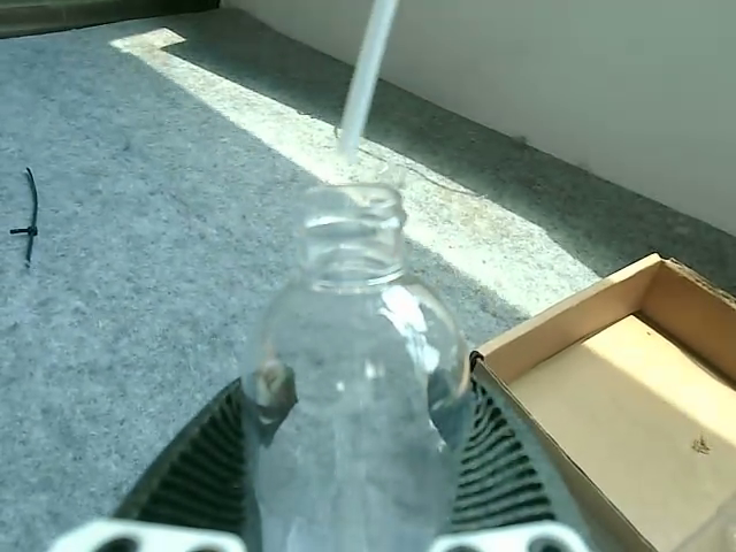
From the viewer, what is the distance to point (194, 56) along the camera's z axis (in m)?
0.551

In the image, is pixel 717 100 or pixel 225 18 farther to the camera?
pixel 225 18

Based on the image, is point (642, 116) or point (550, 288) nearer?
point (550, 288)

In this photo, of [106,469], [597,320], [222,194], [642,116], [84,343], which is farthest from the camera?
[642,116]

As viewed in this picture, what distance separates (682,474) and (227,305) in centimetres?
24.3

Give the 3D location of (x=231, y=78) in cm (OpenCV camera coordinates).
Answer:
(-15.0, -19.8, 52.0)

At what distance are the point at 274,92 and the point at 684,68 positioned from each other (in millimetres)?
351

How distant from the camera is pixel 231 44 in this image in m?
0.589

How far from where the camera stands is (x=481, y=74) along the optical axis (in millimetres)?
486

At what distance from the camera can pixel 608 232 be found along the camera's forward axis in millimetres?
389

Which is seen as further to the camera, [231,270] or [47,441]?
[231,270]

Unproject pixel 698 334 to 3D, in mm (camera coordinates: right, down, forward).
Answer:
(180, 33, 295)

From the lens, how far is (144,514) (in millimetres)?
76

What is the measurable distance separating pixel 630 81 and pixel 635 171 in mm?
73

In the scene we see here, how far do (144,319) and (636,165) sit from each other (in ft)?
1.272

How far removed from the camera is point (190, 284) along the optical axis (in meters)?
0.299

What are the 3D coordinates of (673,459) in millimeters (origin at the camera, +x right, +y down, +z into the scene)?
(138, 87, 246)

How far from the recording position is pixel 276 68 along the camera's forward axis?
21.68 inches

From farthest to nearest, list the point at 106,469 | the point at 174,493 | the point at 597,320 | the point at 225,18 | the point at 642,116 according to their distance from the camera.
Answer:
the point at 225,18 → the point at 642,116 → the point at 597,320 → the point at 106,469 → the point at 174,493

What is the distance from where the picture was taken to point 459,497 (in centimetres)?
9.1

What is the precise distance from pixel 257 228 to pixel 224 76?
0.255 m

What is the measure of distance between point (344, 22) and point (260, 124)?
0.640 ft

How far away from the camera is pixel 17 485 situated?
0.205 metres
